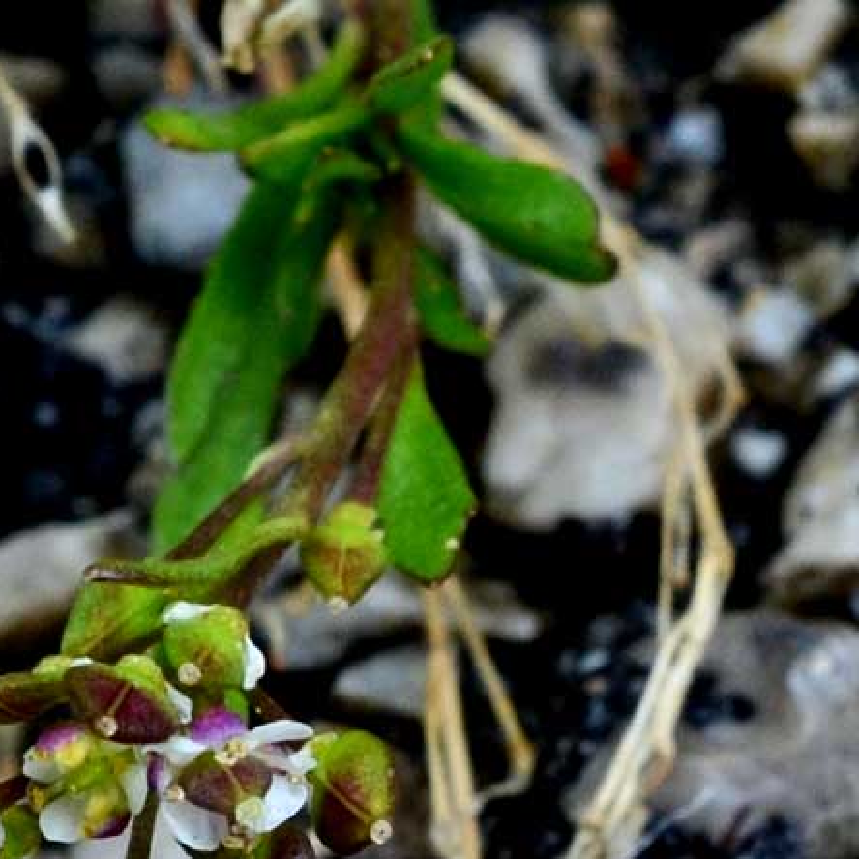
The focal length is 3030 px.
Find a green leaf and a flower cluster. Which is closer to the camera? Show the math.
Green leaf: pixel (240, 349), depth ≈ 11.0 cm
Flower cluster: pixel (144, 770), depth ≈ 8.4 cm
Comparison: 8.4 < 11.0
Answer: flower cluster
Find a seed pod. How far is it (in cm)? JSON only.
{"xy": [353, 792], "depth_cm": 8.4}
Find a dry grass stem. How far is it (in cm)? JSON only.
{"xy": [676, 548], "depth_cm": 11.4}
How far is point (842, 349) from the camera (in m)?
0.121
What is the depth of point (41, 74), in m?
0.130
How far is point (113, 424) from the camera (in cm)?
12.3
